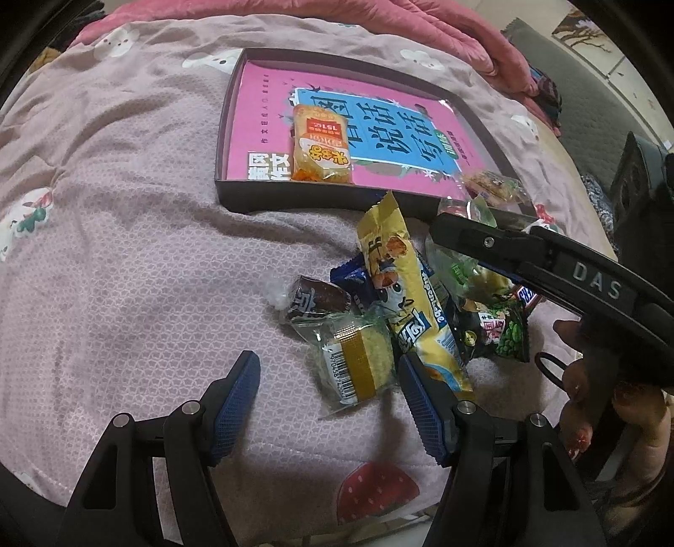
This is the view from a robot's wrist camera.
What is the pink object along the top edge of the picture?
A bunched-up pink blanket
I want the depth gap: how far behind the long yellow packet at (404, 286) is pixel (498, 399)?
Just about 3 centimeters.
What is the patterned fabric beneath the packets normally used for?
Covering a bed
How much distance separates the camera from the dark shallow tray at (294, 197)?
It's about 14 centimeters away.
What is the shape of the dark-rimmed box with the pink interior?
The box is rectangular and shallow.
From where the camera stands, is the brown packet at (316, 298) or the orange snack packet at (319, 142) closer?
The brown packet, by the look of it.
